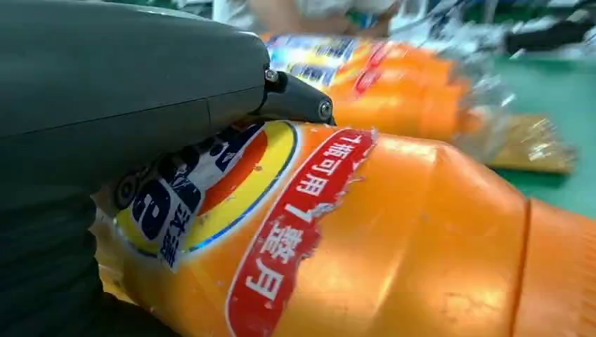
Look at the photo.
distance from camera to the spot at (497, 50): 59.9 centimeters
